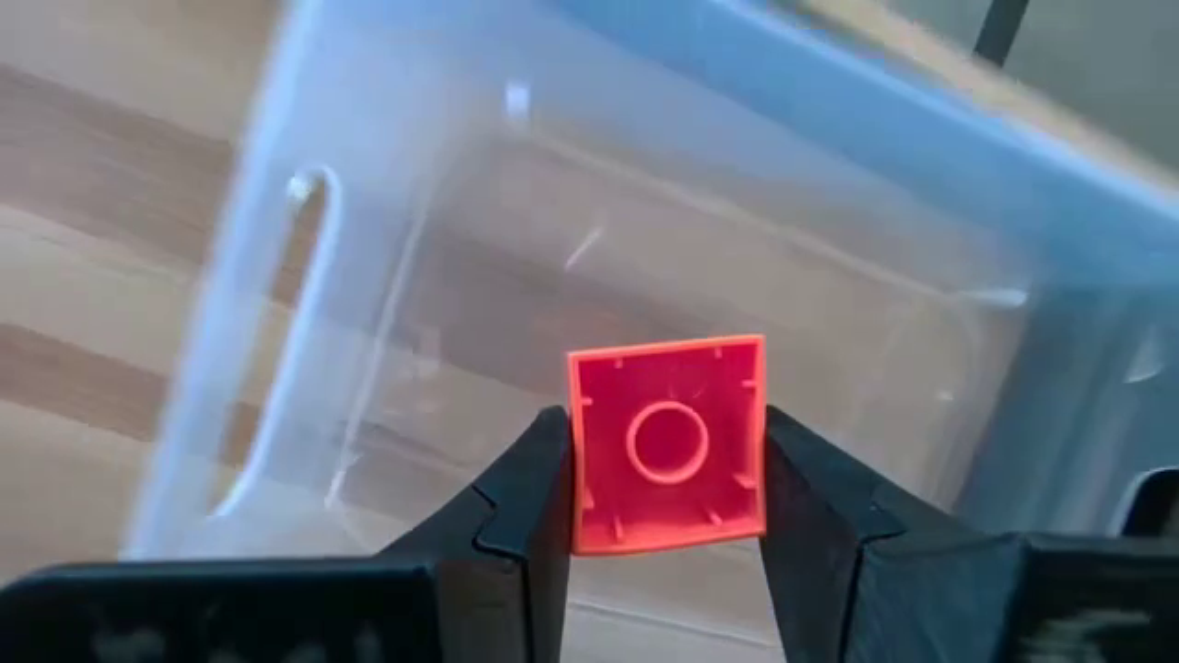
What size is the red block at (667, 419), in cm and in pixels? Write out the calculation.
Actual size ≈ 3.1 cm
Opposite edges: (666, 343), (671, 547)
Apparent size = √((671 − 666)² + (547 − 343)²) = 204 px
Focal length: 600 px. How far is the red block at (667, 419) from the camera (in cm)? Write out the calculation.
Depth = focal length × actual size / apparent size = 600 × 3.1 / 204 = 9.1 cm
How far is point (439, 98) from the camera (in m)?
0.152
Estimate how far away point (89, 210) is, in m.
0.139
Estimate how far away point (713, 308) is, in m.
0.172
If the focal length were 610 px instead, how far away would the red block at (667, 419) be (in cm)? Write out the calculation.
Depth = focal length × actual size / apparent size = 610 × 3.1 / 204 = 9.3 cm
